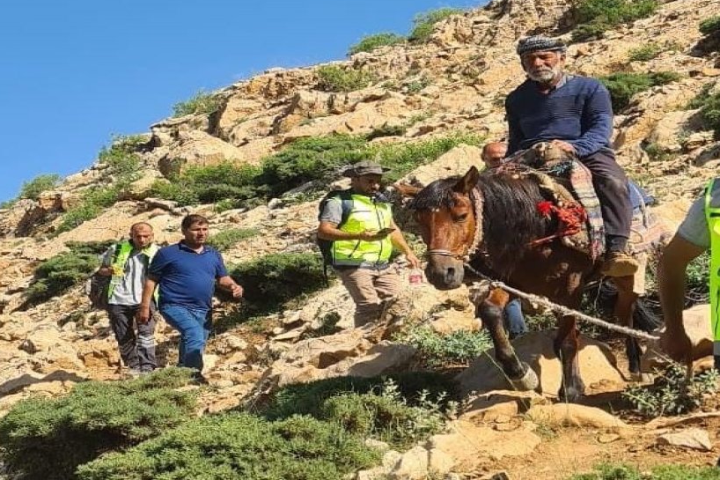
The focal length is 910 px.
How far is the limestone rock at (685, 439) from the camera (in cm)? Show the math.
Edges: (657, 437), (713, 445)
Actual size ≈ 30.1 cm
Size in the image = √((713 − 657)² + (445 − 437)²) = 57 px
Depth = focal length × actual size ÷ size in the image = 910 × 30.1 ÷ 57 = 480.5 cm
